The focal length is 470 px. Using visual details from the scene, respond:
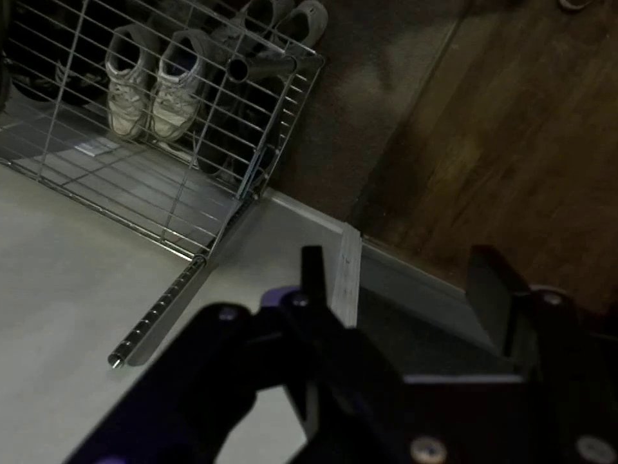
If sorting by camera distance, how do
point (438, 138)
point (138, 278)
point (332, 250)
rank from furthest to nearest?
point (438, 138), point (332, 250), point (138, 278)

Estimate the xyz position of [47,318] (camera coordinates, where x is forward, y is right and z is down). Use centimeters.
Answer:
(64.4, -35.3, 11.7)

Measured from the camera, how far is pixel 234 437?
606 mm

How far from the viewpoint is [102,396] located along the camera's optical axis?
574mm

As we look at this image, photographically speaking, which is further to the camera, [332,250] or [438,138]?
[438,138]

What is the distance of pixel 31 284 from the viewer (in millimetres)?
687

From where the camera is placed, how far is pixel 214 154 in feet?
4.228

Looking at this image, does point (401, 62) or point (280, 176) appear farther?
point (280, 176)

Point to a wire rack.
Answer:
[157,194]

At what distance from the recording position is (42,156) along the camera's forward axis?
1023mm

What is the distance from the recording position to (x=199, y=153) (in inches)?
50.73

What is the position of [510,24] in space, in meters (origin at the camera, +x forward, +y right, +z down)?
(1.318, 0.565, -0.581)

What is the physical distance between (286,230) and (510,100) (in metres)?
0.763

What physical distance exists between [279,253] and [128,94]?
0.564m

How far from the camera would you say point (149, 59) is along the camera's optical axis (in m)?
1.235

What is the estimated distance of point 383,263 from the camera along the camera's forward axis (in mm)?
1584

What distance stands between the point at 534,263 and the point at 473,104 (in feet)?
1.851

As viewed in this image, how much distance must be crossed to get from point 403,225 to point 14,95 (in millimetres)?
1173
